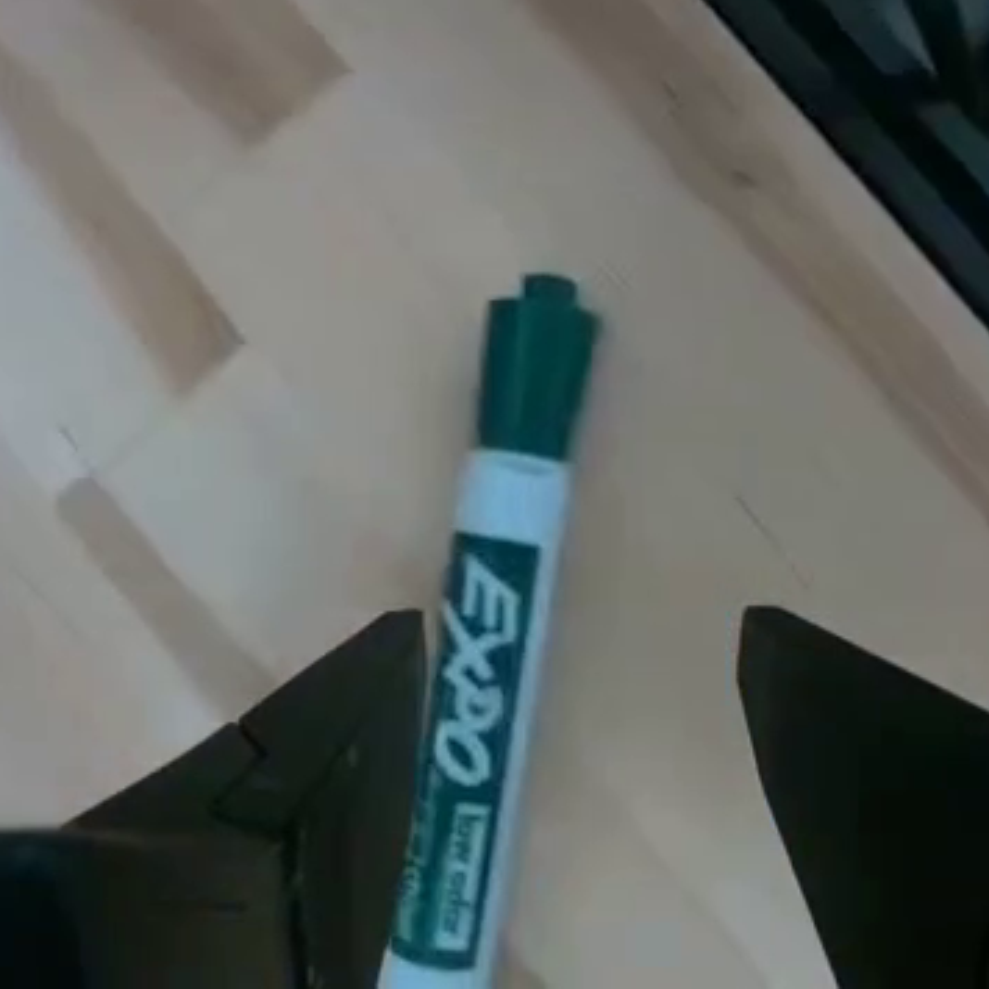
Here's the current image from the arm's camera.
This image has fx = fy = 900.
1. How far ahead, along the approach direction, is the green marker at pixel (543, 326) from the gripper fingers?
~49 mm
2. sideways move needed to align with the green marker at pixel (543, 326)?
5 mm left
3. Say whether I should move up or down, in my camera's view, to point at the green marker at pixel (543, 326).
up
